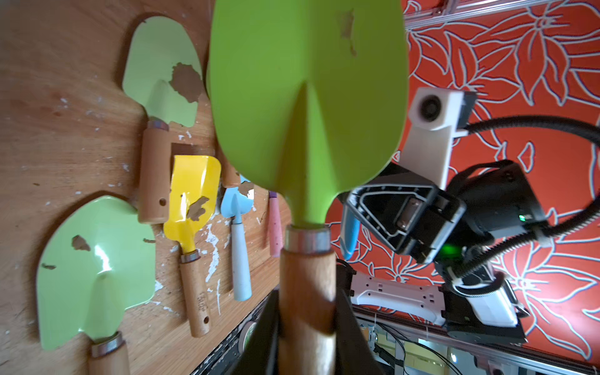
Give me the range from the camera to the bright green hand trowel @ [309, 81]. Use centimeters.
8.0
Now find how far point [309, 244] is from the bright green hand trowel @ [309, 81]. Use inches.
2.2
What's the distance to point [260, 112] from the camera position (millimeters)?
80
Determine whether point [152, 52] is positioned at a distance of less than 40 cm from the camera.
yes
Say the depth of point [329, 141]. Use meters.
0.082
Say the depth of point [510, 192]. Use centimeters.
21.6
